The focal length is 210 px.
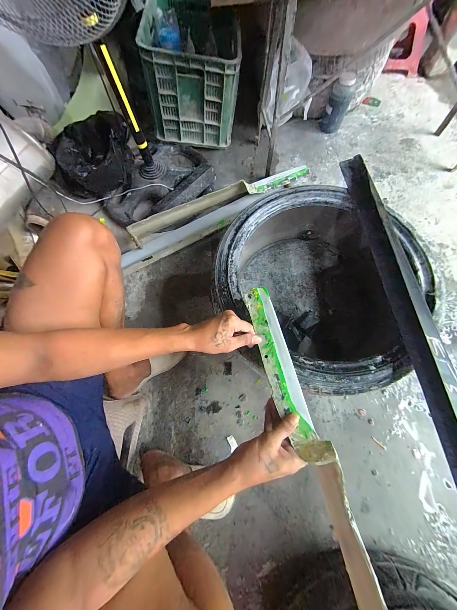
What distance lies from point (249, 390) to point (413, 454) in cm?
50.4

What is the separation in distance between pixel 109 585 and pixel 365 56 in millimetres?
1610

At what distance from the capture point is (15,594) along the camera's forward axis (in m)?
0.241

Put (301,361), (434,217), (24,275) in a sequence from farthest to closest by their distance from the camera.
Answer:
(434,217), (301,361), (24,275)

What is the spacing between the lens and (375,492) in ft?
1.932

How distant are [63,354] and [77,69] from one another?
1.229 m

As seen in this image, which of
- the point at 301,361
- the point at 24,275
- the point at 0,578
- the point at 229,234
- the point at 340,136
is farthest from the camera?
the point at 340,136

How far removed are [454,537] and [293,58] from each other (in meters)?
1.598

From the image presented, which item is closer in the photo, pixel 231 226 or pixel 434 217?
pixel 231 226

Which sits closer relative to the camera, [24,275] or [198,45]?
[24,275]

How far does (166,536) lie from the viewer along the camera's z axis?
0.283 metres

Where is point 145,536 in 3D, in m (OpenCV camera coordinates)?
(-0.109, 0.304, 0.280)

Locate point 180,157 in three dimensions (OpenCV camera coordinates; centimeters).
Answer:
(-23.3, -70.8, 102.2)

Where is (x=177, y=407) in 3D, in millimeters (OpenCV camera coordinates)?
(-161, 324, 672)

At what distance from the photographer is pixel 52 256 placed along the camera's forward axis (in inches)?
14.74

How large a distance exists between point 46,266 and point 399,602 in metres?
0.914

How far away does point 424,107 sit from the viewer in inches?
40.34

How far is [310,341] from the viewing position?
0.727 meters

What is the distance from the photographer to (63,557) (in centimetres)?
26.6

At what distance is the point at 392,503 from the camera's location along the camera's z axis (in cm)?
58.2

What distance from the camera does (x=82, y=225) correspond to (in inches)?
14.97

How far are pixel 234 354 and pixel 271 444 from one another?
1.305ft

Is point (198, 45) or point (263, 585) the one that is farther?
point (198, 45)
